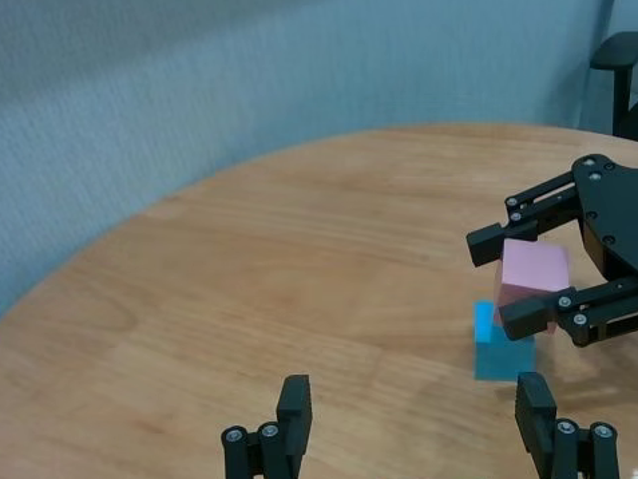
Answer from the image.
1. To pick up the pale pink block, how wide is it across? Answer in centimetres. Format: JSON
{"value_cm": 3.1}
